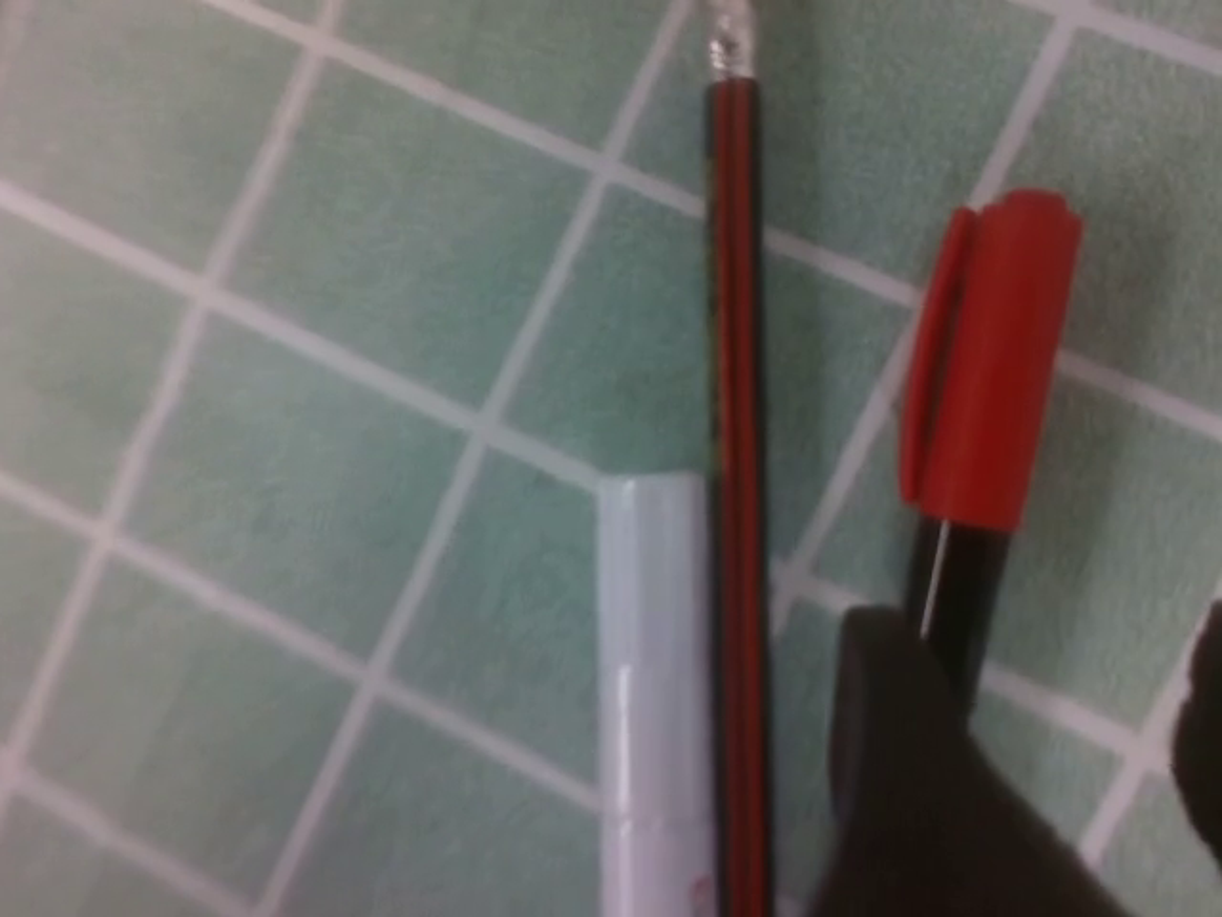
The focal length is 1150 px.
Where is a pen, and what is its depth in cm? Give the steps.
Pixel: (1003, 276)
Edge pixels: (902, 429), (1033, 456)
Size in the image = √((1033 - 902)² + (456 - 429)²) = 134 px
True size ≈ 1.7 cm
Distance from the camera = focal length · true size / size in the image = 1150 · 1.7 / 134 = 14.6 cm
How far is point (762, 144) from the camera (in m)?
0.169
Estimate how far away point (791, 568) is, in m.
0.168
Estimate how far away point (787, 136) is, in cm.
16.9
